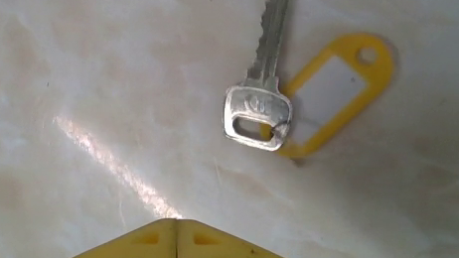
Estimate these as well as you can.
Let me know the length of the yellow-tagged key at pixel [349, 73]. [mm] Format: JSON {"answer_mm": 40}
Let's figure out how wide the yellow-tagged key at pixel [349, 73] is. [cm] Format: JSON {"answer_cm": 2.2}
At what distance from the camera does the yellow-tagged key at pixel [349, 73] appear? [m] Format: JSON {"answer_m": 0.126}
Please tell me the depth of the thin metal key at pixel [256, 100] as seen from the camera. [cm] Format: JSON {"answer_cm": 13.8}
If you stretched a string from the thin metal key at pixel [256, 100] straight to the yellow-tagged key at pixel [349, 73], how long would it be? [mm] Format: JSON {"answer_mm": 31}
